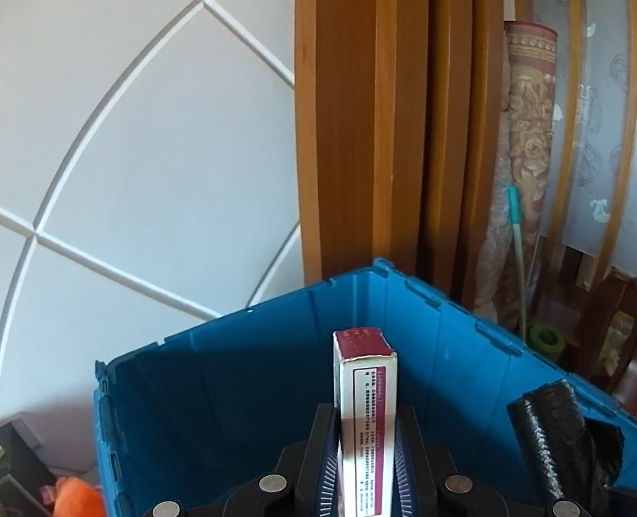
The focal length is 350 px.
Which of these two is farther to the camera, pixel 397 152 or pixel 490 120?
pixel 490 120

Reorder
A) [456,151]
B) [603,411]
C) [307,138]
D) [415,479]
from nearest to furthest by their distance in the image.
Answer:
[415,479] → [603,411] → [307,138] → [456,151]

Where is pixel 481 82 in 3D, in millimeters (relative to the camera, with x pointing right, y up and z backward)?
(331, 402, -648)

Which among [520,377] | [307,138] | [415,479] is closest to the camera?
[415,479]

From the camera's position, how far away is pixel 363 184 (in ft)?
1.994

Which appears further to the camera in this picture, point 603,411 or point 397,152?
point 397,152

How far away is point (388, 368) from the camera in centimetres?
10.3

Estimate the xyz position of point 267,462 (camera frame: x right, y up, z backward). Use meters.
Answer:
(-0.090, -0.317, -0.493)

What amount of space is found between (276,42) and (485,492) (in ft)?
2.146

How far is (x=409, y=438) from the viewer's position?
85mm

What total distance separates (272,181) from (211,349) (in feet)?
1.092

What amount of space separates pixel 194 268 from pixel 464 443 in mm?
503

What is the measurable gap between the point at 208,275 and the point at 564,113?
3.877 feet

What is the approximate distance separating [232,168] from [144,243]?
18.6 cm

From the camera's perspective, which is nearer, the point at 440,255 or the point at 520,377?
the point at 520,377

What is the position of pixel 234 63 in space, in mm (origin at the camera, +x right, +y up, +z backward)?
(-145, 325, -512)

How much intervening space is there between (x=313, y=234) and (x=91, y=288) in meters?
0.380

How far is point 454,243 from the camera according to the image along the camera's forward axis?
2.516 ft

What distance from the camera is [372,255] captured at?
677mm

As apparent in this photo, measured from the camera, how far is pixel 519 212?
890 mm

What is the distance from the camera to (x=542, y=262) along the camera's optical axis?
117.3 cm

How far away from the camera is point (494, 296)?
96.3cm

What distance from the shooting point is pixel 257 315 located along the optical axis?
0.435 metres
